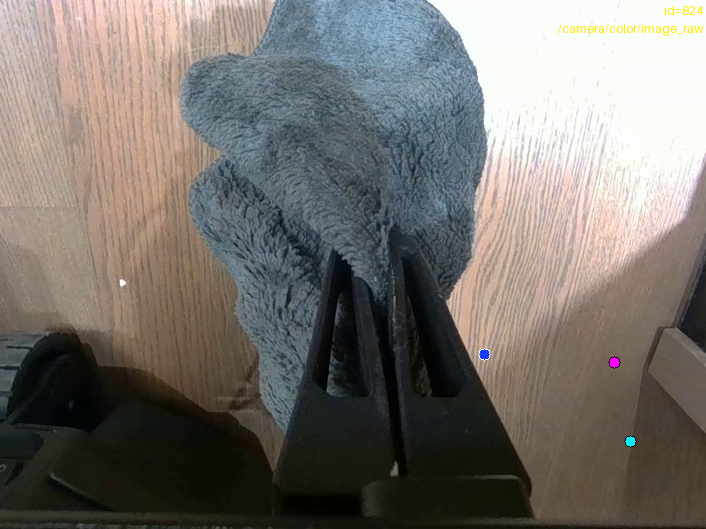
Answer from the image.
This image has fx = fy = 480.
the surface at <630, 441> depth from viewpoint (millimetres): 604
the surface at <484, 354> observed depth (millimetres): 542
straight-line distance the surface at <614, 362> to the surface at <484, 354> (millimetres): 153
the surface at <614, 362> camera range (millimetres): 552
